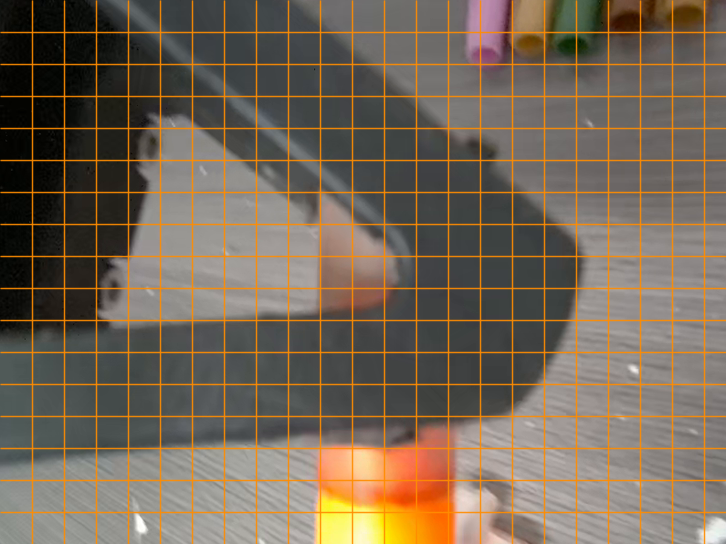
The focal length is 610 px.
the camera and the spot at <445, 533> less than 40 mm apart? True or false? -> False.
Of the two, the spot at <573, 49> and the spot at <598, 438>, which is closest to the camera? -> spot at <598, 438>
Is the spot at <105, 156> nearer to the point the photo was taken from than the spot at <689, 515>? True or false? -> True.
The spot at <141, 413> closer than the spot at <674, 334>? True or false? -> True.
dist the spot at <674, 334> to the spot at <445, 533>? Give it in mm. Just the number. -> 148
